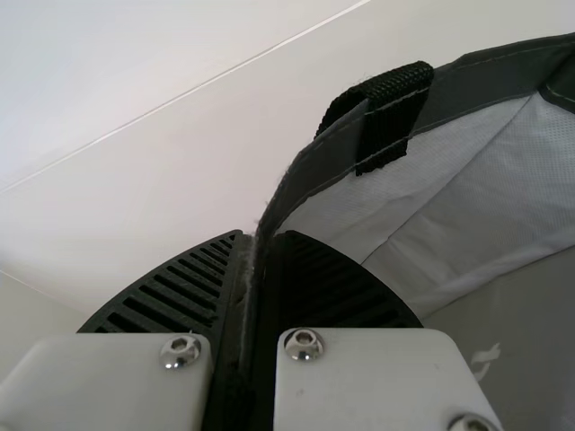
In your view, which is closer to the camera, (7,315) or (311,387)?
(311,387)

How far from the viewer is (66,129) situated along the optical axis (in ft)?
1.310

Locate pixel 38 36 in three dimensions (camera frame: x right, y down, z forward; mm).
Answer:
(-237, -165, 330)

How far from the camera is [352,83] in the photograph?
1.179 feet

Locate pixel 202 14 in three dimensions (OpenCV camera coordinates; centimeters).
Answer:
(-7.9, -18.1, 32.2)

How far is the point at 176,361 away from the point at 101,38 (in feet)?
1.192

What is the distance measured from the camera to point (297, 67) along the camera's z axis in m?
0.346

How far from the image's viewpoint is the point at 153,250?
0.531 m

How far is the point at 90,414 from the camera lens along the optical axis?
0.059m

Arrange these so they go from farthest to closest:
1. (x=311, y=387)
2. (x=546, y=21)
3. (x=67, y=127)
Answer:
(x=67, y=127), (x=546, y=21), (x=311, y=387)

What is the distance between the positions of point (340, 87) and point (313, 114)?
41 mm

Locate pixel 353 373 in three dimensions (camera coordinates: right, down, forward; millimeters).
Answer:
(12, 31, 66)

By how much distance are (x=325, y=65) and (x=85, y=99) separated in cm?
25.8

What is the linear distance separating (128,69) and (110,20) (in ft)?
0.151

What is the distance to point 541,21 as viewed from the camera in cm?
32.1

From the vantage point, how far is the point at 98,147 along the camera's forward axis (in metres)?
0.407

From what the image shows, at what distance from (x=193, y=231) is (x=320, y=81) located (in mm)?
275

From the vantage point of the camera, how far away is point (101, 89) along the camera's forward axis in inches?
14.44

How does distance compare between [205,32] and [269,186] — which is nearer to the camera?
[205,32]

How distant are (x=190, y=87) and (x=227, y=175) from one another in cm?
11.4

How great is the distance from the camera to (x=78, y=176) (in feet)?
1.432

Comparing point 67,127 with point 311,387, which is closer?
point 311,387

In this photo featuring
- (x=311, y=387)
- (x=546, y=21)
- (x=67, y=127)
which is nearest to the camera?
(x=311, y=387)
